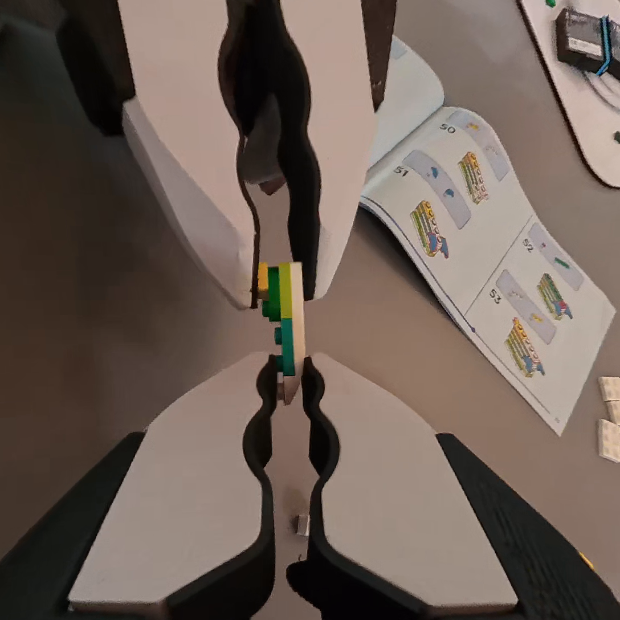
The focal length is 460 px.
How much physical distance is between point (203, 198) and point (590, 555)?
0.28 m

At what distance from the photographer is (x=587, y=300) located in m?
0.34

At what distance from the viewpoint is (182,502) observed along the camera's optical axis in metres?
0.07

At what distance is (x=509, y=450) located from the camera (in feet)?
0.83

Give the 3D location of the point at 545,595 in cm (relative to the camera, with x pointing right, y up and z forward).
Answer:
(3.3, -4.1, 6.0)

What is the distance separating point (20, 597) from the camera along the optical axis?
0.186ft

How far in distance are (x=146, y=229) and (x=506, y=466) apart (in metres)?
0.22

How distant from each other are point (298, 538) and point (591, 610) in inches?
5.67

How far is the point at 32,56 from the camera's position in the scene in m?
0.22

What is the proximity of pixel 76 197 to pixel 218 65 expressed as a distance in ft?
0.36

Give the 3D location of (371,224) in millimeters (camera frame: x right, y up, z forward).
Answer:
(34, 45, 273)

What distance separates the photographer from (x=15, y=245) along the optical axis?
183mm

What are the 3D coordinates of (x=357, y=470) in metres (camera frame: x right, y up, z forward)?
(0.009, -0.030, 0.082)

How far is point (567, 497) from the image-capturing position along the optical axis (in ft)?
0.85

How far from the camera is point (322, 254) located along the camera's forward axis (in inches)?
5.30

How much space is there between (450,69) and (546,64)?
0.371 feet

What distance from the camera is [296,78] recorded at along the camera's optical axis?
0.451 ft
